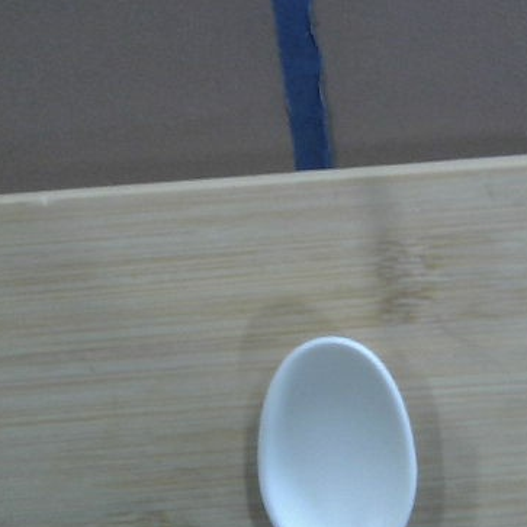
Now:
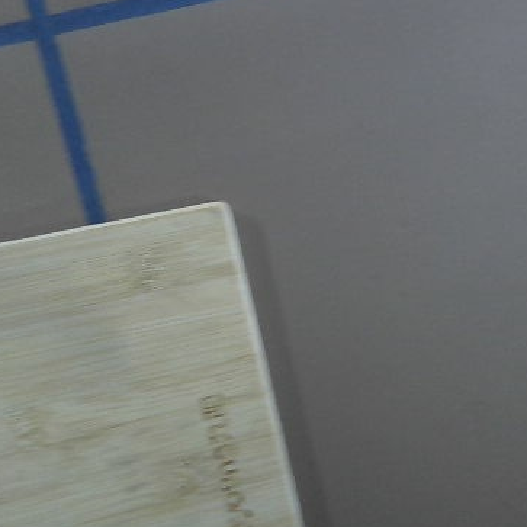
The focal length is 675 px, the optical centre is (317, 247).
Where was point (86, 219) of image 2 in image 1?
[296, 154]
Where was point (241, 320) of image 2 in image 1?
out of view
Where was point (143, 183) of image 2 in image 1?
[416, 94]
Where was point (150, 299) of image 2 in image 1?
[413, 338]
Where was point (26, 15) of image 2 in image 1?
out of view
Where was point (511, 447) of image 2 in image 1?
out of view
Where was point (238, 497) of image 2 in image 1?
out of view
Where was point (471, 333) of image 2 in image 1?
out of view
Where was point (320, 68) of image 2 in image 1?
out of view
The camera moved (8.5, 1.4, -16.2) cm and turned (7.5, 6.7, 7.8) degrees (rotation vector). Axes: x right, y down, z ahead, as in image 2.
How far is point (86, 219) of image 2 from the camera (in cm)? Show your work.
Match in image 1: (296, 154)
Lens distortion: small
With the camera's turn undone = (296, 154) rotated by (-7.5, -6.7, -7.8) degrees = (211, 251)
Disparity in x = 211 - 86 = 125 px
Pixels from centre = 211 - 317 = -106 px
Depth = (focal length · move right - pixels from centre · move ahead) / disparity = (675 · 8.5 - (-106) · (-16.2)) / 125 = (5737.5 - 1717.2) / 125 = 4020.3 / 125 = 32.2 cm
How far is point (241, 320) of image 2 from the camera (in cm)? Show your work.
Match in image 1: out of view, so can't triangulate
Depth ≈ 31.7 cm
